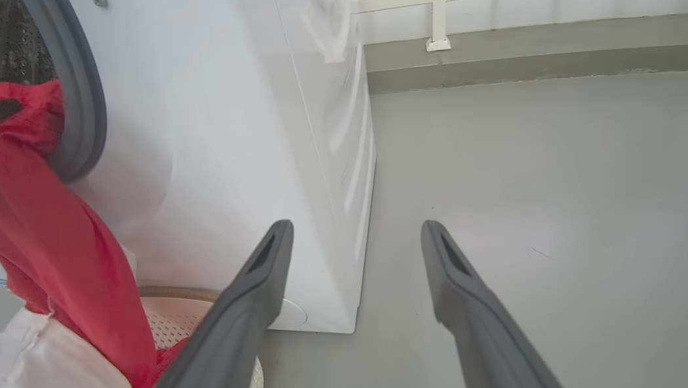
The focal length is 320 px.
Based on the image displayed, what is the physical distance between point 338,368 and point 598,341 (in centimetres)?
32.1

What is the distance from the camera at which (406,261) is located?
0.520 m

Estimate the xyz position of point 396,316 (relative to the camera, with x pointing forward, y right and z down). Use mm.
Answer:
(456, 75, 172)

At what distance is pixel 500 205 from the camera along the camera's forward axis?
57.2cm

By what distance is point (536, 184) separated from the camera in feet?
1.948

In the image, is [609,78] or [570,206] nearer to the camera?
[570,206]

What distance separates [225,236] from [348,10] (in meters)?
0.335

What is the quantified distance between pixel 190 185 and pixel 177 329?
26.8 centimetres

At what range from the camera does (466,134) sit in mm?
746

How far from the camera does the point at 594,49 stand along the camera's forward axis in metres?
0.810

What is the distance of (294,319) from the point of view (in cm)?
39.6

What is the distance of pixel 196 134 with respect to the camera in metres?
0.226

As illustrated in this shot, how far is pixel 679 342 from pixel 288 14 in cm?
54.9

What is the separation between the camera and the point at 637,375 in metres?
0.350

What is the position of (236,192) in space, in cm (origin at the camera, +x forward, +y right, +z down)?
(25.9, -8.7, -0.1)

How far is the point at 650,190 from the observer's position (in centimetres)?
53.3

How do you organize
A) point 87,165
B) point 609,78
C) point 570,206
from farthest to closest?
point 609,78 → point 570,206 → point 87,165

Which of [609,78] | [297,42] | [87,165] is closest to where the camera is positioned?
[297,42]

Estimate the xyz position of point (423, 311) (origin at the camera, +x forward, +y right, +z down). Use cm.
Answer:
(45.4, 11.2, 16.5)

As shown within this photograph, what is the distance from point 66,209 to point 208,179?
13.1 centimetres

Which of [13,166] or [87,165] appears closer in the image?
[13,166]

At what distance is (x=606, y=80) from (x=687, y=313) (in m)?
0.665

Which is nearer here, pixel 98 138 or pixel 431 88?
pixel 98 138
